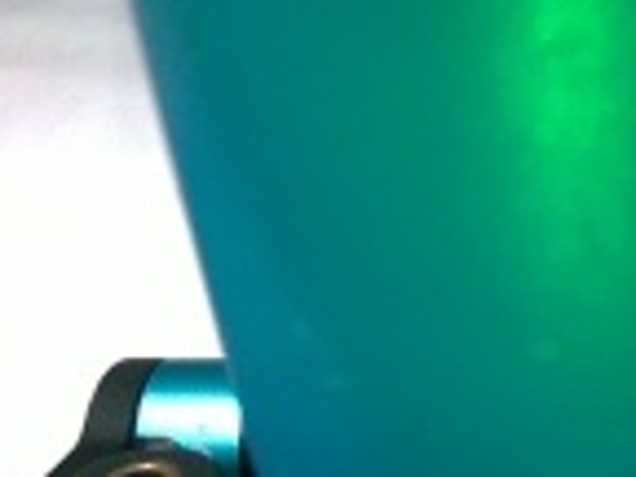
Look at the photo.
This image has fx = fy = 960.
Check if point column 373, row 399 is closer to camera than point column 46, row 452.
Yes.

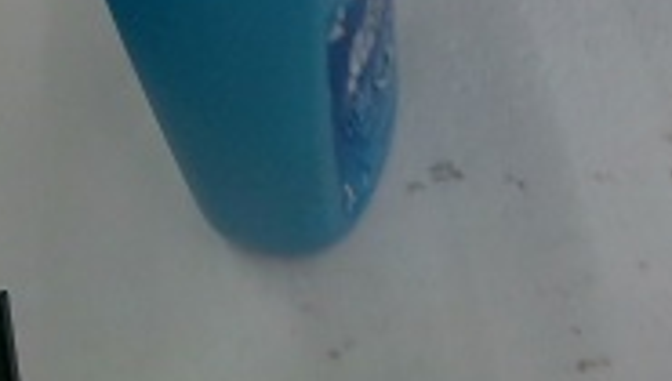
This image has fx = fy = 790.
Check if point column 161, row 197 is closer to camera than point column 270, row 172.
No.

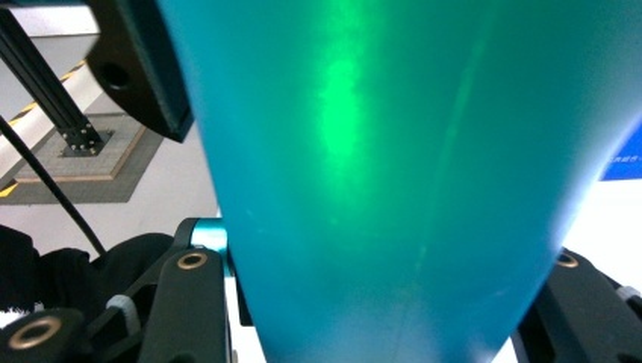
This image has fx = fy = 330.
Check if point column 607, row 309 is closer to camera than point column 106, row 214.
Yes.

